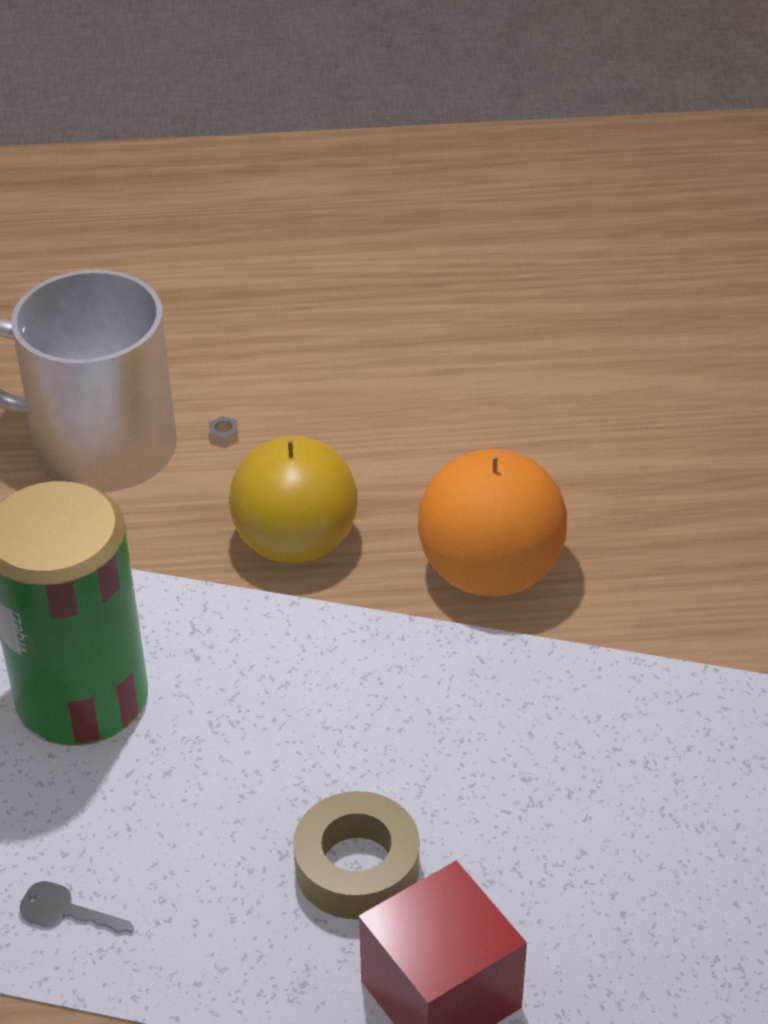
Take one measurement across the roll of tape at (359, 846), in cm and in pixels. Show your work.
Actual size: about 6.0 cm
Edges: (298, 884), (410, 816)
Size in pixels = sqrt((410 - 298)^2 + (884 - 816)^2) = 131 px
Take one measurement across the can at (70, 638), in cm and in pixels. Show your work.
Actual size: about 13.2 cm
Edges: (48, 482), (86, 744)
Size in pixels = sqrt((86 - 48)^2 + (744 - 482)^2) = 265 px
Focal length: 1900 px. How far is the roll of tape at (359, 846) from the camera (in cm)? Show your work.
Depth = focal length * actual size / size in pixels = 1900 * 6.0 / 131 = 87.0 cm
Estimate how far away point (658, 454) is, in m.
1.08
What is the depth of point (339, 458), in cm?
100.0
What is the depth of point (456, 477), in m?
0.97
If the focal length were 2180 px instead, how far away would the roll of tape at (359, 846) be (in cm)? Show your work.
Depth = focal length * actual size / size in pixels = 2180 * 6.0 / 131 = 99.8 cm
